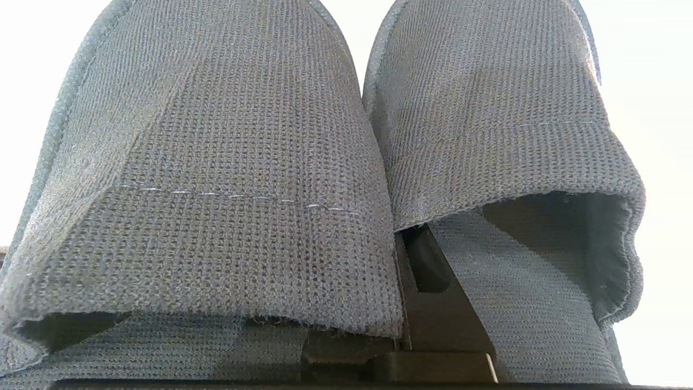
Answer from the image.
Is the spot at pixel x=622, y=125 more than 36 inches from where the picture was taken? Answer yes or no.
No.
